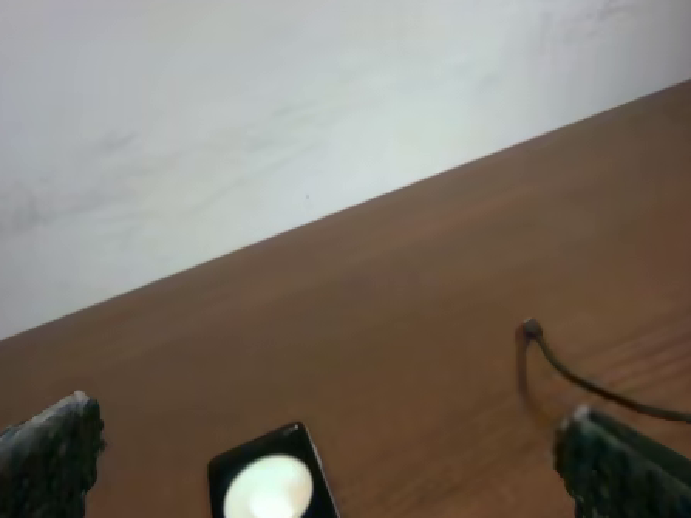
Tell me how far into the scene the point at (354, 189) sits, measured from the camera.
0.657 meters
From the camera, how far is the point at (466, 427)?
0.318 meters
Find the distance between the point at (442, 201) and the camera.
0.601 meters
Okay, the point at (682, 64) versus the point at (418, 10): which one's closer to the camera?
the point at (418, 10)
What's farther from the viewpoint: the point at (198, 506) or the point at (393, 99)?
the point at (393, 99)
